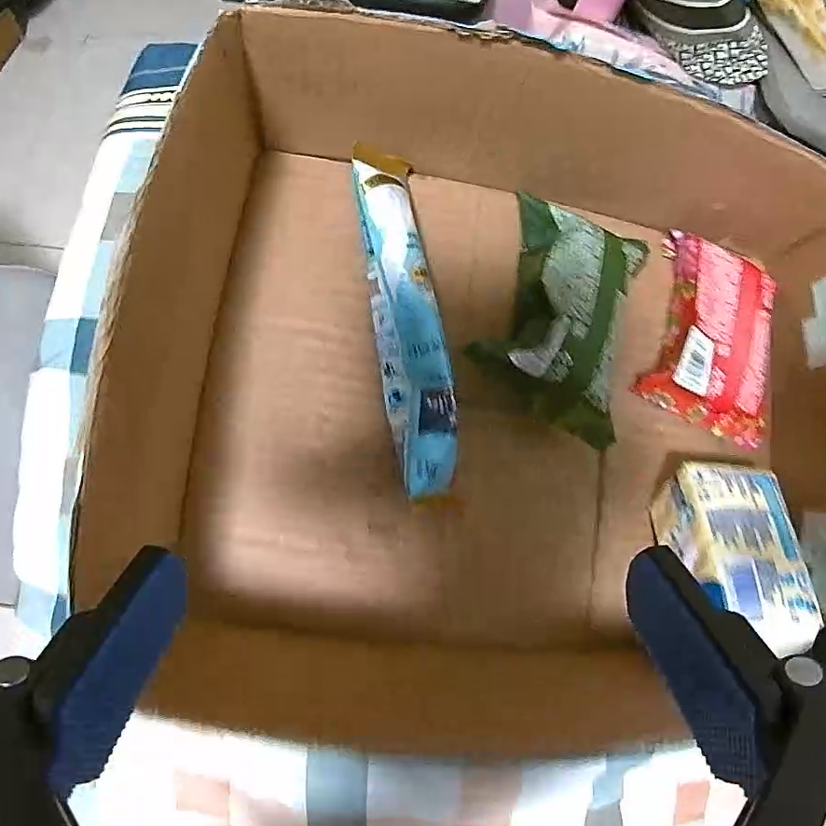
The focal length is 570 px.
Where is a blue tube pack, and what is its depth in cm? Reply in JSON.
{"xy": [406, 330], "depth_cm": 25.1}
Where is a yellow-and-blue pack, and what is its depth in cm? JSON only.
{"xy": [737, 534], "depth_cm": 21.9}
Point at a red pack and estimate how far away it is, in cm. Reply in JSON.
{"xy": [715, 337], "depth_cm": 26.9}
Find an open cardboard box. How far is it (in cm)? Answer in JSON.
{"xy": [230, 144], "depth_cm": 23.2}
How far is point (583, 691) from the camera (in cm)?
20.1
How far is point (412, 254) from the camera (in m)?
0.25
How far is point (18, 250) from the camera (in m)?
1.00
